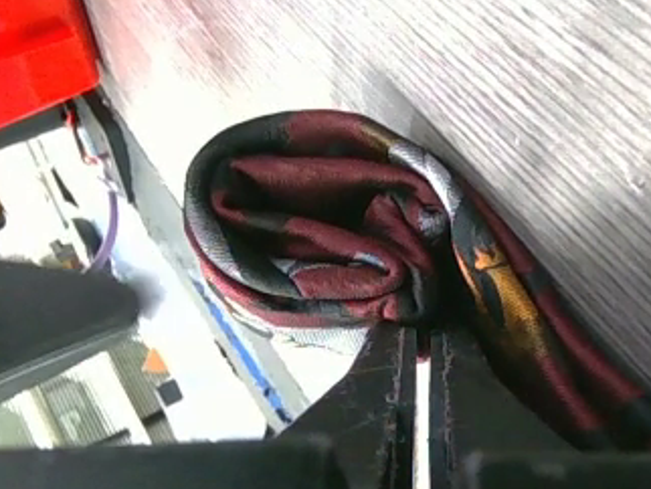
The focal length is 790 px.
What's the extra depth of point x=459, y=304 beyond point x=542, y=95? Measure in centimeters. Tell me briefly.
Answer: Close to 3.2 cm.
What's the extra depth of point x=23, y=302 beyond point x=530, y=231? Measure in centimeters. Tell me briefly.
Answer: Close to 7.9 cm.
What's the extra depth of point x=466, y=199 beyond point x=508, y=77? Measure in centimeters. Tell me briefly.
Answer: Close to 2.0 cm.
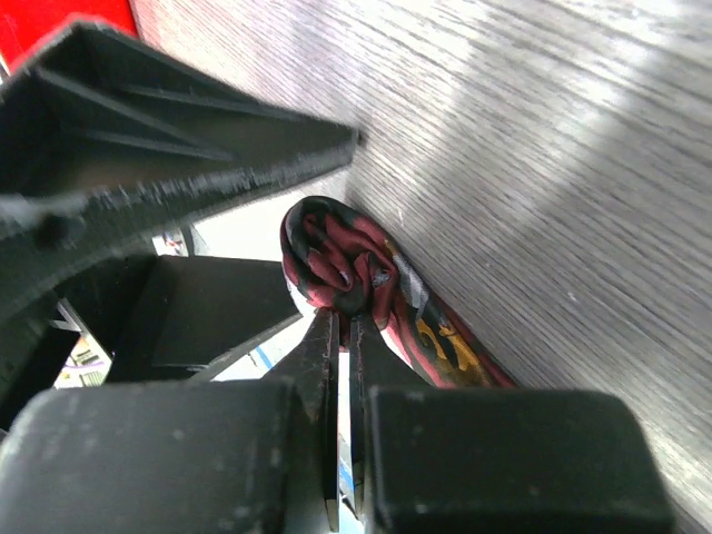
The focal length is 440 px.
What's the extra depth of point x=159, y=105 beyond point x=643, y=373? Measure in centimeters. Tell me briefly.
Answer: Close to 3.5 cm.
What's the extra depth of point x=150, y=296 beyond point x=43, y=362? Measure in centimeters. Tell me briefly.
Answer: Close to 3.8 cm.
